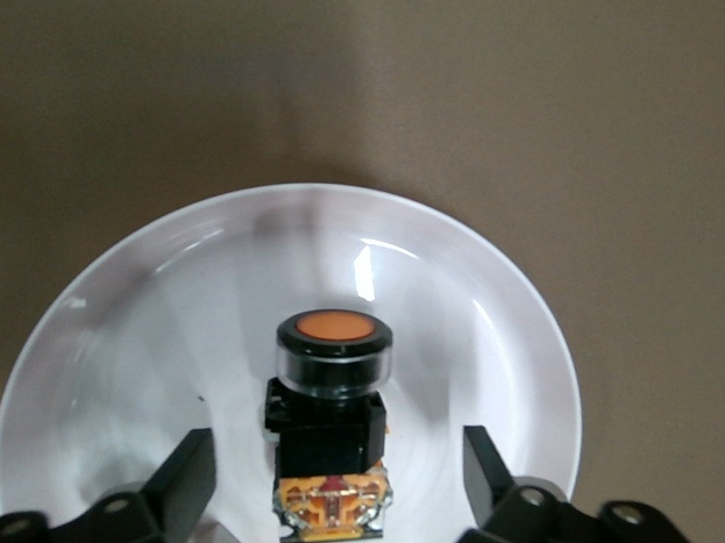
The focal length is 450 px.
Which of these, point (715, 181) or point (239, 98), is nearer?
point (239, 98)

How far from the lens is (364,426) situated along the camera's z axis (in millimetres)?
130

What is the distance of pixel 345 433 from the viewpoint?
0.130 metres

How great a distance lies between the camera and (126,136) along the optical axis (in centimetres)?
13.4

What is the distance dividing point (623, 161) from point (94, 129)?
173 mm

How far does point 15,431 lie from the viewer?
131 millimetres

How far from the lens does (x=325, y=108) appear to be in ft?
0.460

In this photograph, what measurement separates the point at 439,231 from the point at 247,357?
75 mm

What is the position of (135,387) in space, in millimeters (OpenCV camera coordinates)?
(-73, 37, 145)

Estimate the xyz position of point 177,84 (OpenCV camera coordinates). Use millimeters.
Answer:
(-55, -55, 133)

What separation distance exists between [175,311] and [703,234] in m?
0.192

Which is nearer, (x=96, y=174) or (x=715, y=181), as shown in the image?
(x=96, y=174)

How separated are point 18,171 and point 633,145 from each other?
0.199 meters

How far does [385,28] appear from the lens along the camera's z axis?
0.138 metres

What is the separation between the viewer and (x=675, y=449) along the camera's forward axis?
0.610ft

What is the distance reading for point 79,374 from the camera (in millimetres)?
137

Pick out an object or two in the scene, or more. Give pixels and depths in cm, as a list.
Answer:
- orange switch (332,429): 12.9 cm
